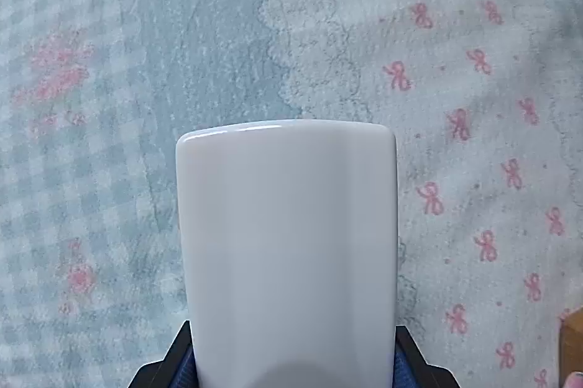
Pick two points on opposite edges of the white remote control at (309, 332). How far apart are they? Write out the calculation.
Real span ≈ 5.5 cm
Endpoints: (192, 337), (394, 330)
Span in pixels = sqrt((394 - 192)^2 + (337 - 330)^2) = 202 px
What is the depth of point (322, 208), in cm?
9.3
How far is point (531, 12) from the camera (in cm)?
17.0
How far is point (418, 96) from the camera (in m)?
0.17
